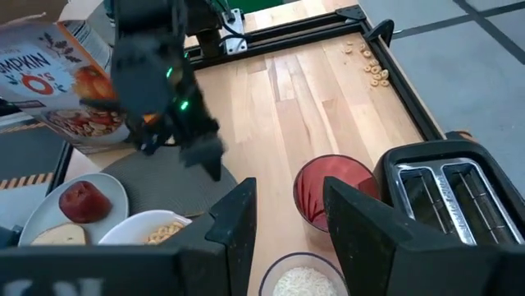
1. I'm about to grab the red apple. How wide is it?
~7 centimetres
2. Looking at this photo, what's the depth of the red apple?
~43 centimetres
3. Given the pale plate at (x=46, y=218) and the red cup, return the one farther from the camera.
The pale plate
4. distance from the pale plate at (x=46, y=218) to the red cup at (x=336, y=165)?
~53 centimetres
